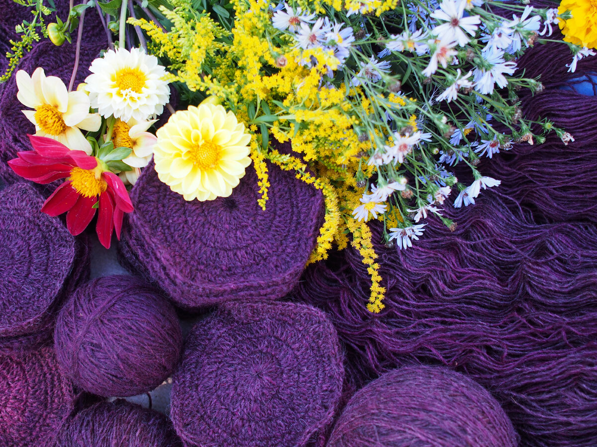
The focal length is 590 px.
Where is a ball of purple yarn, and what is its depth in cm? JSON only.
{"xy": [117, 337], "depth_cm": 42.0}
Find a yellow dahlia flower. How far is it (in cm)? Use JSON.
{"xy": [202, 152], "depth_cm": 39.1}
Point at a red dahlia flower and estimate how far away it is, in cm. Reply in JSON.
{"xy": [76, 186], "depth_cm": 41.9}
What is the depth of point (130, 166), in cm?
43.3
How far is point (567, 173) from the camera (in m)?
0.46
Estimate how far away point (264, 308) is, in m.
0.45
